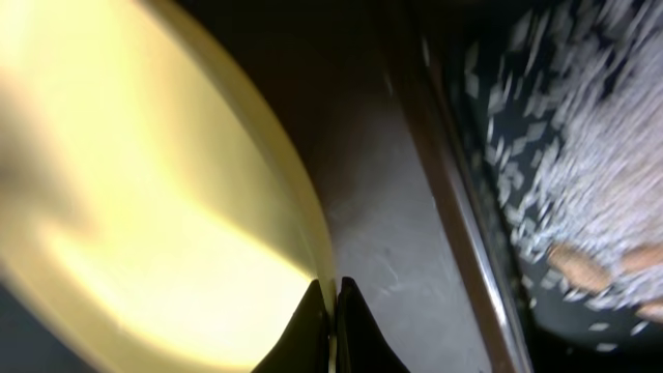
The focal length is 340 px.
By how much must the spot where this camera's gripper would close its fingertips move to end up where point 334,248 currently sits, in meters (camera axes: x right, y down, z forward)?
(0.003, -0.001, 0.084)

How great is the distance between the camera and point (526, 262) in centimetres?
15.4

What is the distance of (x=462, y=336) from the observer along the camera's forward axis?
0.171 metres

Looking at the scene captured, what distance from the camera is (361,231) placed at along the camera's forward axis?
172 millimetres

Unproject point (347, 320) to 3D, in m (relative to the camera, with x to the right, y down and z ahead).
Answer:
(0.004, 0.029, 0.071)

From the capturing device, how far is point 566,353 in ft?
0.529

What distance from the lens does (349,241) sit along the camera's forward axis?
0.576 feet

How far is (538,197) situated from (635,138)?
1.56 inches

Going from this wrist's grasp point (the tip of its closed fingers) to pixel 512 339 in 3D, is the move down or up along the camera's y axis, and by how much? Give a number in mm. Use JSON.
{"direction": "down", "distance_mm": 40}

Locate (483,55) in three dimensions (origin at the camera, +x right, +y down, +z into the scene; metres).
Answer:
(0.063, -0.053, 0.135)

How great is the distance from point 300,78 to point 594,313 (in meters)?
0.173

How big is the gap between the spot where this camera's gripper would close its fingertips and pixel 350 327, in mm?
28

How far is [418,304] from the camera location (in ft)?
0.572

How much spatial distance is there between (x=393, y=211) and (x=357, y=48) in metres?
0.077

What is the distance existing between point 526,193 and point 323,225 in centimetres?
9.5

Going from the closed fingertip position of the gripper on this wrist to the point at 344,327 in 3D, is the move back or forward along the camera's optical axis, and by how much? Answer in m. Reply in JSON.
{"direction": "back", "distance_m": 0.026}

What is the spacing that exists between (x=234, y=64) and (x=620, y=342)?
0.223 metres

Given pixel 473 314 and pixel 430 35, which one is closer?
pixel 430 35

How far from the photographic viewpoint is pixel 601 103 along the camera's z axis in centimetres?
12.9

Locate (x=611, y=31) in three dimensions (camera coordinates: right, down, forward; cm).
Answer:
(10.4, -5.6, 12.2)

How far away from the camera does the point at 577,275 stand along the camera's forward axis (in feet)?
0.488

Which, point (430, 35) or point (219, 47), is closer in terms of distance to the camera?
point (430, 35)

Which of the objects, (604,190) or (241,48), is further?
(241,48)

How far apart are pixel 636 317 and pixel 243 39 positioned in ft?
0.717

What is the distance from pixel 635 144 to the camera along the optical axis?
0.422 feet
